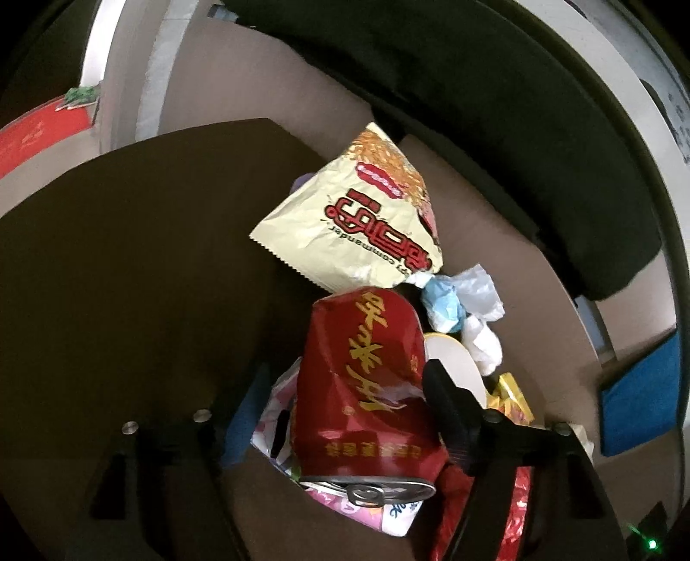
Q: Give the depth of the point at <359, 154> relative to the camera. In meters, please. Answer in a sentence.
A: From where the picture was taken, the point at <359, 154> is about 0.196 meters away.
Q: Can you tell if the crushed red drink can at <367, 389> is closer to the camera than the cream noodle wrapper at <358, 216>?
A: yes
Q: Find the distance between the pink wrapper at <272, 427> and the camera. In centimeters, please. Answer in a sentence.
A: In camera coordinates, the pink wrapper at <272, 427> has a depth of 10.4 centimeters.
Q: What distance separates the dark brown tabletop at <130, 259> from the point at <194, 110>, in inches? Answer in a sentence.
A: The distance of the dark brown tabletop at <130, 259> from the point at <194, 110> is about 16.4 inches.
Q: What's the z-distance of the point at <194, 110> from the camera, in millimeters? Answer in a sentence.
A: The point at <194, 110> has a depth from the camera of 342 millimeters.
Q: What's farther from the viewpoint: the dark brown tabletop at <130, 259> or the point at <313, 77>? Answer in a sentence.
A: Of the two, the dark brown tabletop at <130, 259> and the point at <313, 77>, the farther is the point at <313, 77>.
